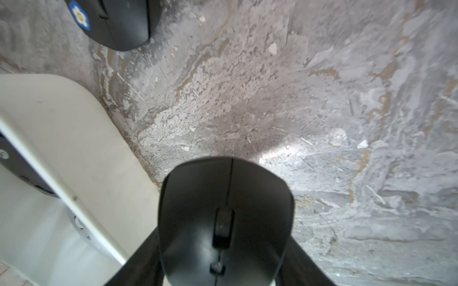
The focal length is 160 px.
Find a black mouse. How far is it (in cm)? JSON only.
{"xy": [120, 23], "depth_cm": 9.2}
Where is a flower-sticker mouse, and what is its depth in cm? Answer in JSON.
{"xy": [78, 13], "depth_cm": 9.4}
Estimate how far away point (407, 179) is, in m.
0.114
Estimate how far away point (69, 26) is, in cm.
11.7
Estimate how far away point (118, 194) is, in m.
0.118
